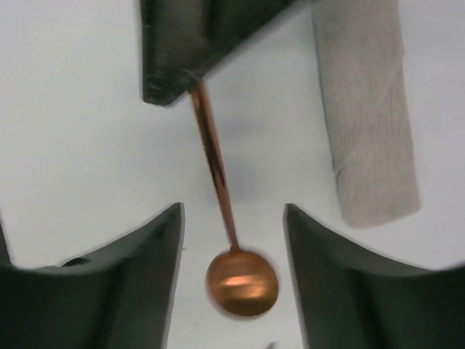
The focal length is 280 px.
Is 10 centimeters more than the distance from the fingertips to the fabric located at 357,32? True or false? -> false
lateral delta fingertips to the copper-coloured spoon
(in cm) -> 0.6 centimeters right
